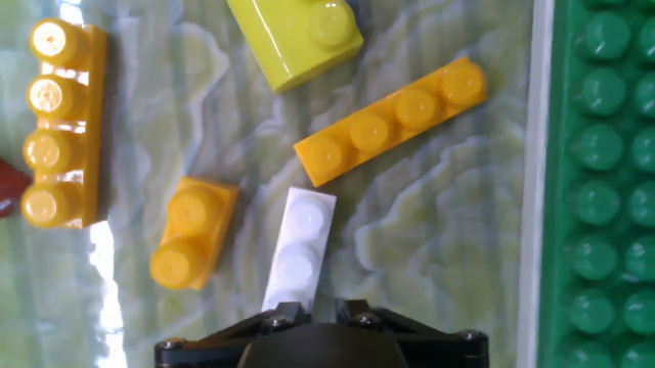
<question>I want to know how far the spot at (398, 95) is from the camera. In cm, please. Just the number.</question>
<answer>29.0</answer>
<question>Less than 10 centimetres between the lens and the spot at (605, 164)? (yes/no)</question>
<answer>no</answer>
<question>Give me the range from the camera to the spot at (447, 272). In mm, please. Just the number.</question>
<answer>324</answer>
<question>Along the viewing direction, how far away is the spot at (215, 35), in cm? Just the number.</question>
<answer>30.8</answer>
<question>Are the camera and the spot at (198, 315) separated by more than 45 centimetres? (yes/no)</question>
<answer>no</answer>
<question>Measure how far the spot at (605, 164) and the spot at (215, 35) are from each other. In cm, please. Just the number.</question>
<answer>25.1</answer>
